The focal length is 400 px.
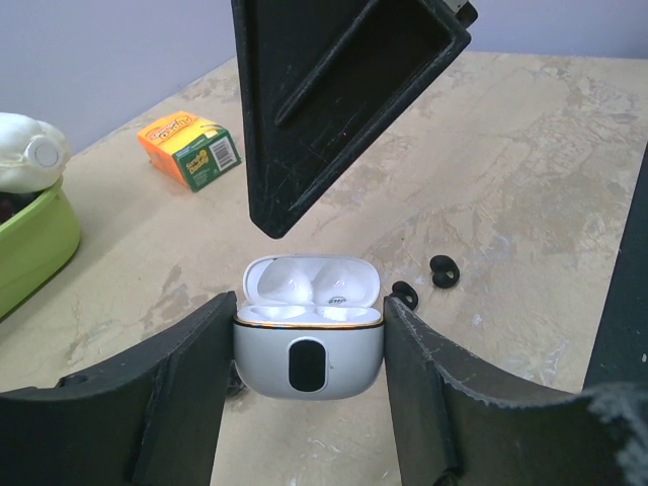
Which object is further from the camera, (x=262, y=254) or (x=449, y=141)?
(x=449, y=141)

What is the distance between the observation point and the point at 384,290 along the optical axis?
1.033ft

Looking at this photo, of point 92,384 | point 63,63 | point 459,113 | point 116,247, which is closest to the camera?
point 92,384

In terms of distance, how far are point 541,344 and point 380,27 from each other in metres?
0.236

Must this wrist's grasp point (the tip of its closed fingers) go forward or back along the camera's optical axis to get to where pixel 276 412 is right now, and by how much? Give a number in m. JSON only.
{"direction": "forward", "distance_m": 0.112}

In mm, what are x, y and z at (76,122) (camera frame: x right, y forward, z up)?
(-389, 598, 190)

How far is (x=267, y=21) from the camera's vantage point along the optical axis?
0.339ft

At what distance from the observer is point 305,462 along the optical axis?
0.771ft

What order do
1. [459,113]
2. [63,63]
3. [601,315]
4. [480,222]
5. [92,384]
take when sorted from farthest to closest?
[63,63], [459,113], [480,222], [601,315], [92,384]

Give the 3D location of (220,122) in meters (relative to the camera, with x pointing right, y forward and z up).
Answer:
(-0.165, 0.588, 0.186)

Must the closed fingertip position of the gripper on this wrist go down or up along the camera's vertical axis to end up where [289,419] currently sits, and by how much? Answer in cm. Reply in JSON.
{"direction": "down", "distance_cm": 8.8}

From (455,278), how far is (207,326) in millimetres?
232

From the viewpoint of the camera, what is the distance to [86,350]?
0.326 m

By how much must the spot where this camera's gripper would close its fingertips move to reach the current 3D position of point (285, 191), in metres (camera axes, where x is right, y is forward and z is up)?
(-0.006, -0.026, 0.041)

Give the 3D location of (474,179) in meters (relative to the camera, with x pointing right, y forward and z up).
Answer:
(0.142, 0.388, 0.066)

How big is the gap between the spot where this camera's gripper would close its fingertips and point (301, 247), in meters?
0.220

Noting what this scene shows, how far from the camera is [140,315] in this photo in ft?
1.126

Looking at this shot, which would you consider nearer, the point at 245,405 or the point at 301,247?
the point at 245,405

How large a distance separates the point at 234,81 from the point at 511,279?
592 mm

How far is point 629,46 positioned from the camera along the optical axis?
0.528 m

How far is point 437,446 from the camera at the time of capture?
0.075 m

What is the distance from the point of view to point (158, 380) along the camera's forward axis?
0.079 m

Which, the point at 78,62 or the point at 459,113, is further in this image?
the point at 78,62

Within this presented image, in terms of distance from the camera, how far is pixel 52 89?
0.561m

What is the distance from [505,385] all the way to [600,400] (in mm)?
40

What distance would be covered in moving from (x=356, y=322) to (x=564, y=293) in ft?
0.724

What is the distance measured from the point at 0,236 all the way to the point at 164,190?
0.177 metres
